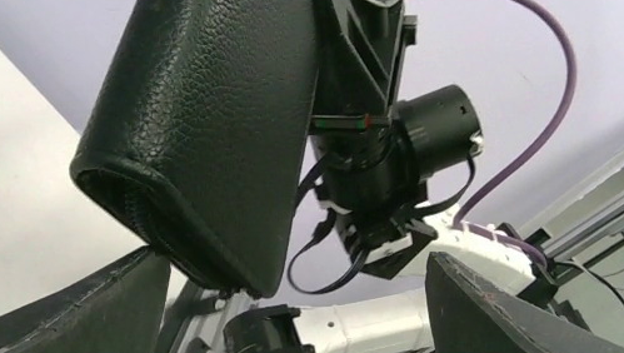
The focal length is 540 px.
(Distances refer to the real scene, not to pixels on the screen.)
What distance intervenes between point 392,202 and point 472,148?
0.226 feet

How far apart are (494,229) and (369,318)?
15.9 cm

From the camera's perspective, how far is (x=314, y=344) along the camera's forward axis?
52.7cm

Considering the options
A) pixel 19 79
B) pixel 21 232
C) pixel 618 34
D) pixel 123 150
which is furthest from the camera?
pixel 618 34

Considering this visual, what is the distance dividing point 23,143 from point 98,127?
0.589 metres

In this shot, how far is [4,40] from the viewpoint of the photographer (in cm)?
75.8

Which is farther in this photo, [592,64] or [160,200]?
[592,64]

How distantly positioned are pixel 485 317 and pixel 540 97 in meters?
0.816

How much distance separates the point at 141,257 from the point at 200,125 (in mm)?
35

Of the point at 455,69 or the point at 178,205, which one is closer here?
the point at 178,205

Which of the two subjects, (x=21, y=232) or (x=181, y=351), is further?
(x=181, y=351)

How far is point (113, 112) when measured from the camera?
0.120 metres

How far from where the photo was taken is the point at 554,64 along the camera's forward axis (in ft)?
2.678

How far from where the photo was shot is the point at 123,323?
11.5 centimetres

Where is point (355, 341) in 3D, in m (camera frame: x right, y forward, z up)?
(0.045, 0.543, -0.167)

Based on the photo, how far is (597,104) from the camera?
0.833 m

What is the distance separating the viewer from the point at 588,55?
809mm

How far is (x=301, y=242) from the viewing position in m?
0.842

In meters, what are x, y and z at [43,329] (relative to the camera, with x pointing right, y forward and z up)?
(-0.044, 0.086, -0.025)

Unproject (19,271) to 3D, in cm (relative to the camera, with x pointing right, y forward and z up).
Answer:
(-27.5, 50.3, -8.9)

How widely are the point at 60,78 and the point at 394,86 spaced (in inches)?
24.17

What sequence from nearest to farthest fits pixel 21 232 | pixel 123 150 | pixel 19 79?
pixel 123 150 → pixel 21 232 → pixel 19 79

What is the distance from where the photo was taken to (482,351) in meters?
0.097
